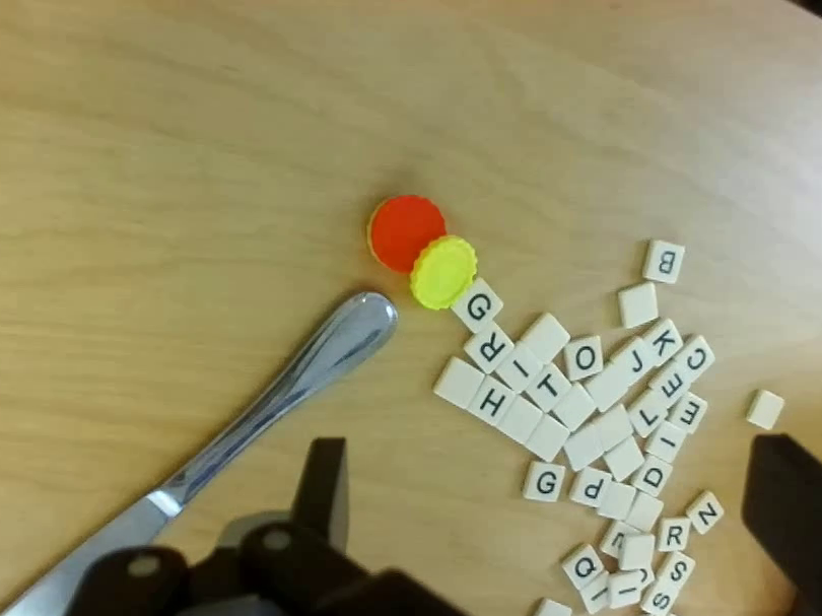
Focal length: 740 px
To fit around the yellow disc @ (444, 271), the fingers should spread 3 centimeters.
Looking through the camera, the orange-red disc @ (404, 231) is about 30 centimeters away.
Measured from the camera, the yellow disc @ (444, 271) is 31 centimeters away.
